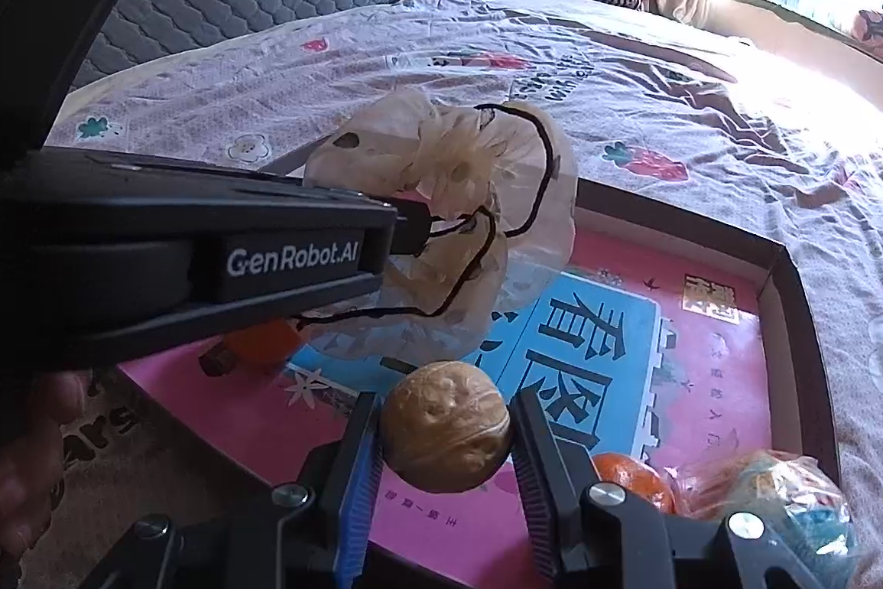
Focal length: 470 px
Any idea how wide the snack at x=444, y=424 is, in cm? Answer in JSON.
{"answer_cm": 3.1}
